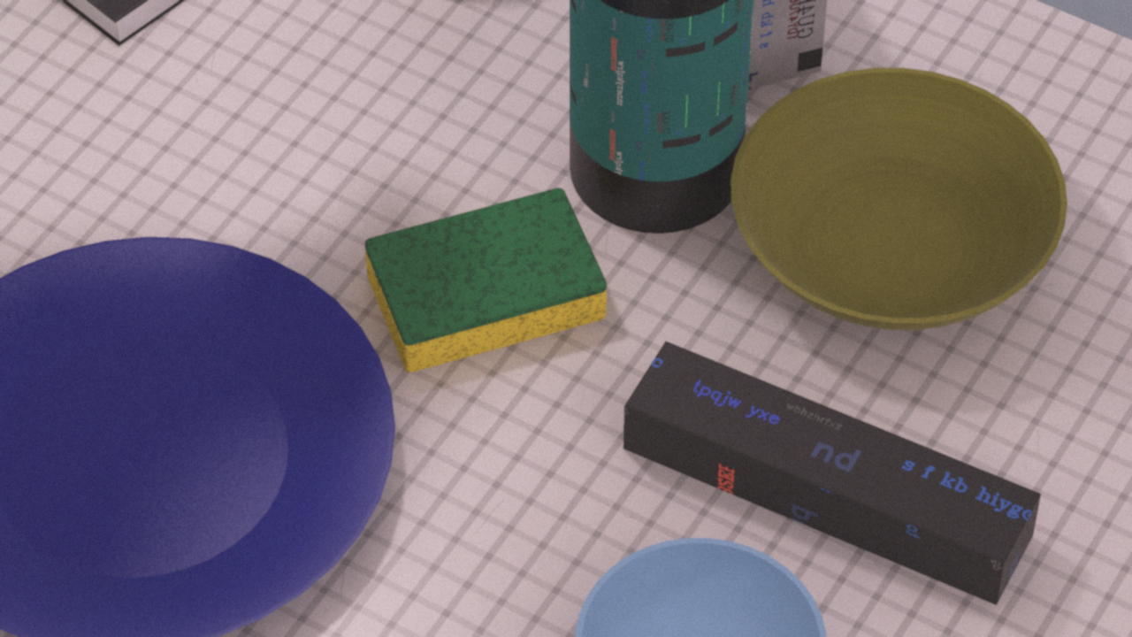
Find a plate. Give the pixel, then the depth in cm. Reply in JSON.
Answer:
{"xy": [178, 439], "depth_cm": 157.5}

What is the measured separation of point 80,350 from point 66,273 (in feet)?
0.133

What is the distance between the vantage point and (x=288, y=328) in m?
1.604

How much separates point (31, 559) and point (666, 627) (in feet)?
0.964

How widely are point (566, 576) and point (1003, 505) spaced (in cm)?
20.3

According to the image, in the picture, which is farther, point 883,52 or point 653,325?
point 883,52

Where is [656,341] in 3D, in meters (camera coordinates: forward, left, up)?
(1.616, -0.044, -0.011)

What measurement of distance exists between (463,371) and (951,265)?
0.247 metres

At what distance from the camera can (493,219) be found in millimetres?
1627

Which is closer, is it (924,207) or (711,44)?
(711,44)

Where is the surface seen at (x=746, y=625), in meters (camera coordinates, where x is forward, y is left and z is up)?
(1.508, -0.082, -0.140)

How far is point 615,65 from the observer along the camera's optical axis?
1.570 metres

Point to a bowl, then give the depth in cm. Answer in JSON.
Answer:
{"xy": [898, 197], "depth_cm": 166.7}

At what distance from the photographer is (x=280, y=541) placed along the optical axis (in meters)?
1.531

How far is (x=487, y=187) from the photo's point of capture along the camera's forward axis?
1.677m

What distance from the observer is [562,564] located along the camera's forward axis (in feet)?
5.036

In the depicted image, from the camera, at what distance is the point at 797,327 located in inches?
63.82

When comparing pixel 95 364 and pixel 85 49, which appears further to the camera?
pixel 85 49

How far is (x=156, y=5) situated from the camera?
1743 millimetres
